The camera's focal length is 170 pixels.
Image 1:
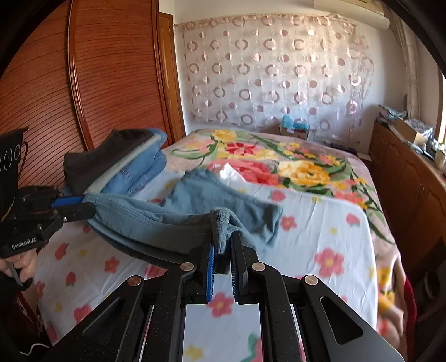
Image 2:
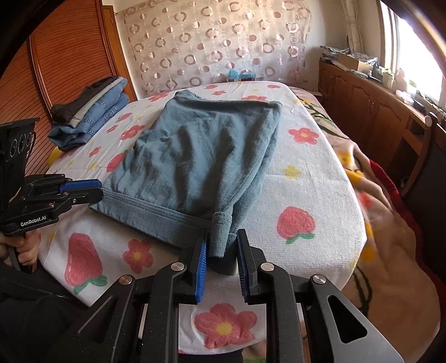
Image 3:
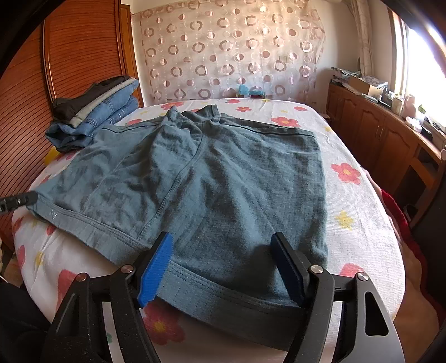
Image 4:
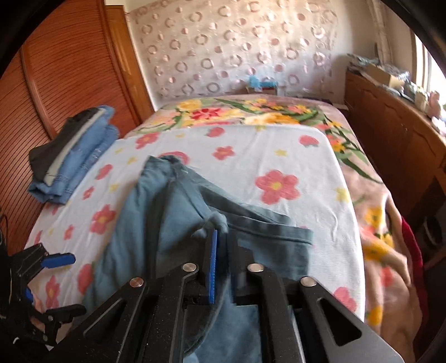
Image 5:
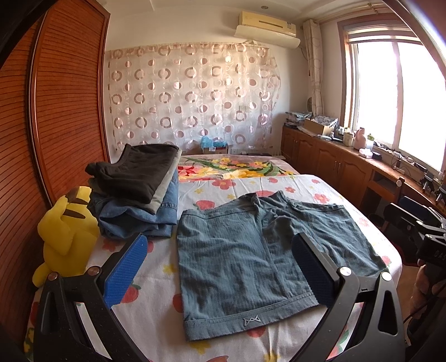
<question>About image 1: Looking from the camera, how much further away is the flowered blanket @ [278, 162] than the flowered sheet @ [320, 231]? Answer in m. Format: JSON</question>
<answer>{"result_m": 0.745}</answer>
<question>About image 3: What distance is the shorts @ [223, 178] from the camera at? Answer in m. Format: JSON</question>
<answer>{"result_m": 0.148}</answer>
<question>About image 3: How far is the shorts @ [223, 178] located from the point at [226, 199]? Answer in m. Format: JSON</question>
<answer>{"result_m": 0.022}</answer>
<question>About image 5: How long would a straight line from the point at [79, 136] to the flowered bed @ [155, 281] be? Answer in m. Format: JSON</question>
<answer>{"result_m": 0.974}</answer>
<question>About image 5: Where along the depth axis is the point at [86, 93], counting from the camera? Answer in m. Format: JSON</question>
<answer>{"result_m": 0.706}</answer>
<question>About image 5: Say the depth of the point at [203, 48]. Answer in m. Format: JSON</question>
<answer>{"result_m": 1.603}</answer>
